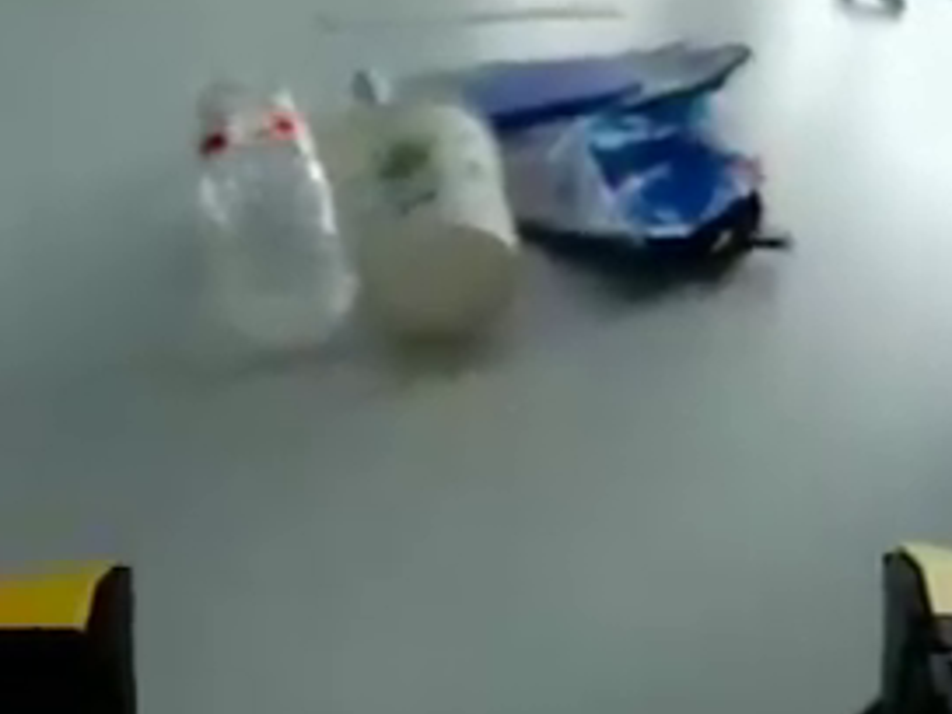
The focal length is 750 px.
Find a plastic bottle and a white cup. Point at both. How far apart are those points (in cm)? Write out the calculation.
Plastic bottle: pixel (281, 274), depth ≈ 26.1 cm
White cup: pixel (435, 232), depth ≈ 25.5 cm
Offset in the image plane ≈ 5.8 cm
Depth offset = 26.1 − 25.5 = 0.6 cm
Total distance = √(offset in the image plane² + depth offset²) = √(5.8² + 0.6²) = 5.8 cm
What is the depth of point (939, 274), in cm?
36.0
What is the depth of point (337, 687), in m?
0.17
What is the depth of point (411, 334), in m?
0.28
